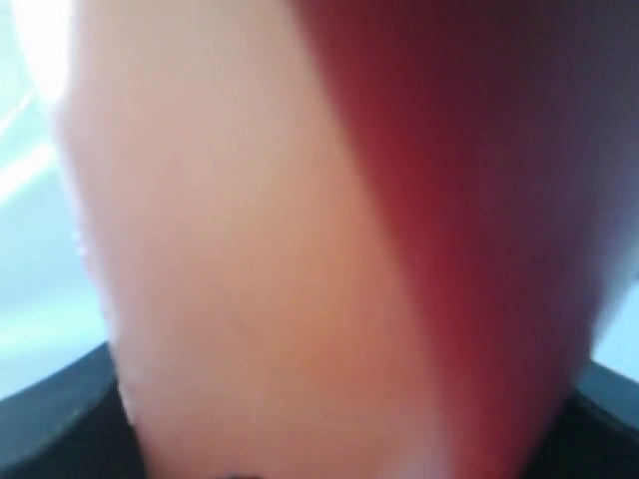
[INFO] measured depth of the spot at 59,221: 0.458 m
